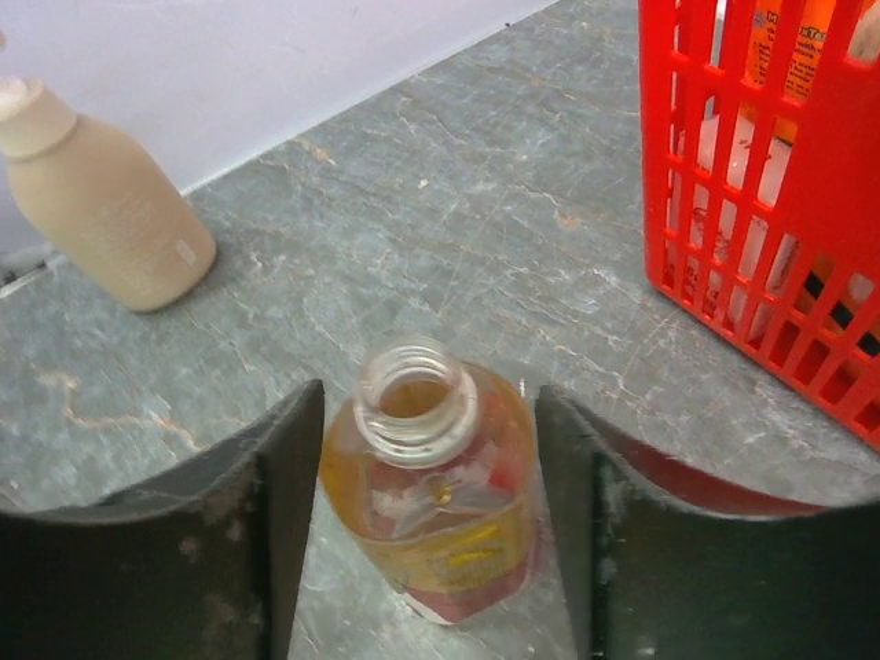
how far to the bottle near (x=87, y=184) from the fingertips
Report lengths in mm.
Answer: About 304 mm.
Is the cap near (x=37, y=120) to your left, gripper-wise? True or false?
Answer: True.
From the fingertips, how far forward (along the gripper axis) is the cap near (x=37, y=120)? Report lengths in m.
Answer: About 0.209 m.
